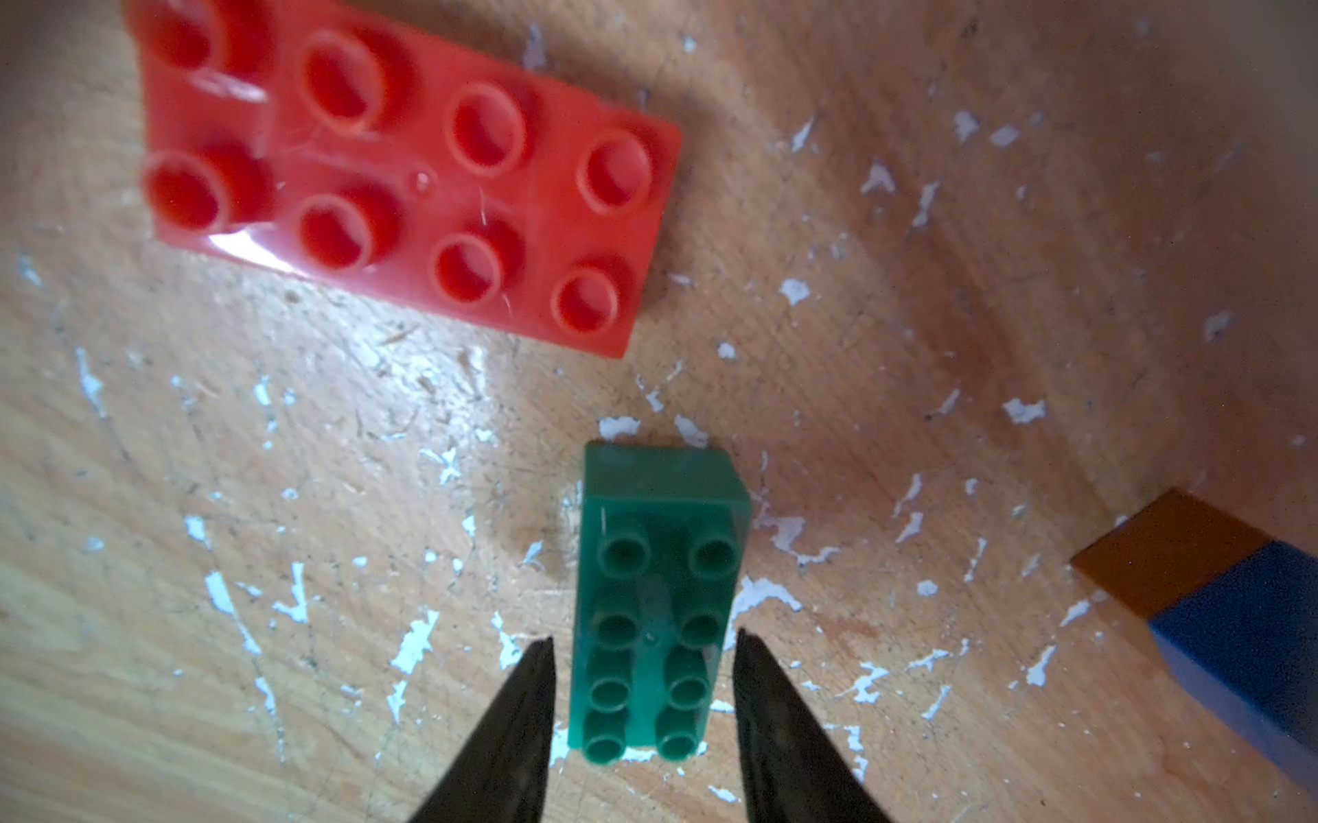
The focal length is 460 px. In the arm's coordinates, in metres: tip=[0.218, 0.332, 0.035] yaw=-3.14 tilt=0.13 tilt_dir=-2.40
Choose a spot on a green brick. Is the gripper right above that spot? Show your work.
Green brick: at (666, 507)
Spot straight below the gripper: (648, 663)
Gap right in the picture ~ 0.003 m
Gap up in the picture ~ 0.036 m
Picture right, in the arm's axes = (cos(yaw), sin(yaw)) = (cos(-3.14), sin(-3.14)) = (-1.000, -0.002)
Picture up, in the arm's axes = (-sin(yaw), cos(yaw)) = (0.002, -1.000)
Move = gap right * picture right + gap up * picture up = 0.003 * (-1.000, -0.002) + 0.036 * (0.002, -1.000) = (-0.003, -0.036) m
New position = tip + move = (0.218, 0.332) + (-0.003, -0.036) = (0.215, 0.296) m
Length of the move = sqrt((-0.003)**2 + (-0.036)**2) = 0.036 m
Lined up (within 0.02 m)? 0.036 >= 0.02, so no
